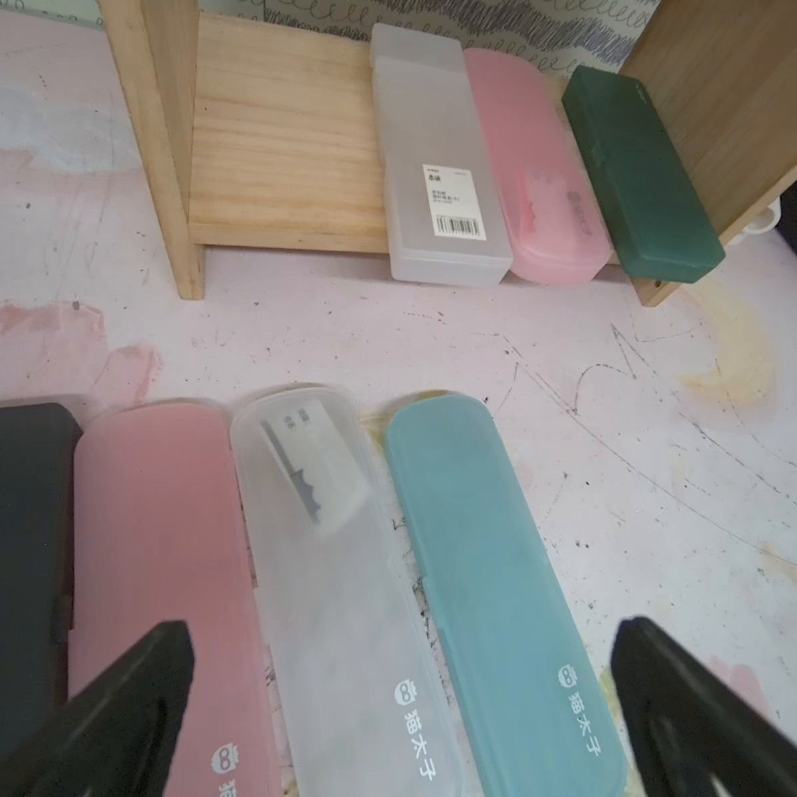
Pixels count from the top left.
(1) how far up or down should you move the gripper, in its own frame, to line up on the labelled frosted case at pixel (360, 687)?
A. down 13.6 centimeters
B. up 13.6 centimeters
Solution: A. down 13.6 centimeters
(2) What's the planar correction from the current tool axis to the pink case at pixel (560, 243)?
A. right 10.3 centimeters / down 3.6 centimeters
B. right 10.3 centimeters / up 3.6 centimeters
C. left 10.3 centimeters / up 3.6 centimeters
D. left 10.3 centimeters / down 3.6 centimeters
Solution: B. right 10.3 centimeters / up 3.6 centimeters
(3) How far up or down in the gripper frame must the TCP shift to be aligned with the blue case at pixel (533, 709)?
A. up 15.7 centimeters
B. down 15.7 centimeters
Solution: B. down 15.7 centimeters
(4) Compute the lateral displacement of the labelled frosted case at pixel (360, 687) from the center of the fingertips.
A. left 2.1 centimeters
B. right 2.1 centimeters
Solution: A. left 2.1 centimeters
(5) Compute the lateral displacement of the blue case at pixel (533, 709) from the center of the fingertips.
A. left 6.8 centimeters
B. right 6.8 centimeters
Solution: B. right 6.8 centimeters
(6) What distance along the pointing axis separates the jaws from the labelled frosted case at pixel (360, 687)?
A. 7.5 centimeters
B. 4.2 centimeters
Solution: A. 7.5 centimeters
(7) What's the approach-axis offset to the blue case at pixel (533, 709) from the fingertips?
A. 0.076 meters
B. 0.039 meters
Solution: A. 0.076 meters
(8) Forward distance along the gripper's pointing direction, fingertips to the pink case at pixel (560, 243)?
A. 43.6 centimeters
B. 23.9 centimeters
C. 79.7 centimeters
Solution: B. 23.9 centimeters
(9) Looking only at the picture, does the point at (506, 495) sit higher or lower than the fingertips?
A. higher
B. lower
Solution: A. higher
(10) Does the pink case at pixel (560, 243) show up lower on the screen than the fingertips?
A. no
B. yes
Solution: A. no
